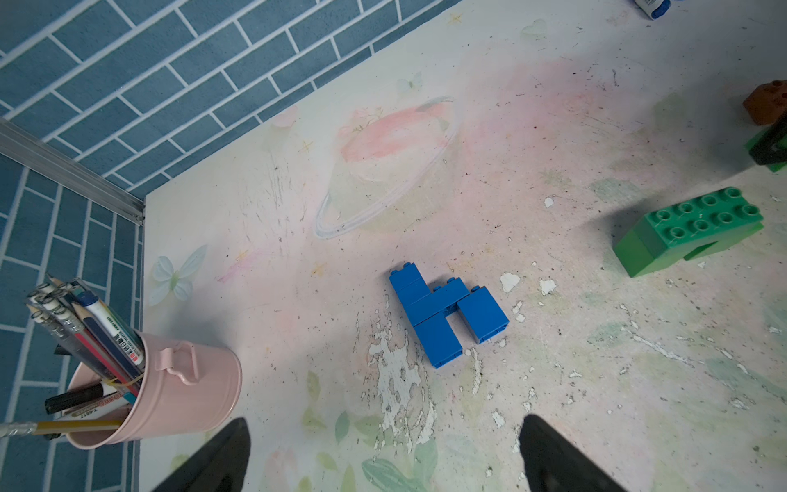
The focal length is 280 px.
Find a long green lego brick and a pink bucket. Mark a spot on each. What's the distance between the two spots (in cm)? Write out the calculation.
Long green lego brick: at (701, 226), depth ≈ 21.1 cm
Pink bucket: at (189, 392), depth ≈ 27.2 cm
Difference in the image plane ≈ 45.6 cm
Depth difference = 27.2 - 21.1 = 6.1 cm
Distance = √(difference in the image plane² + depth difference²) = √(45.6² + 6.1²) = 46.0 cm
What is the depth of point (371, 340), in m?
0.309
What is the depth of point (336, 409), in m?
0.293
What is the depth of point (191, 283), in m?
0.418
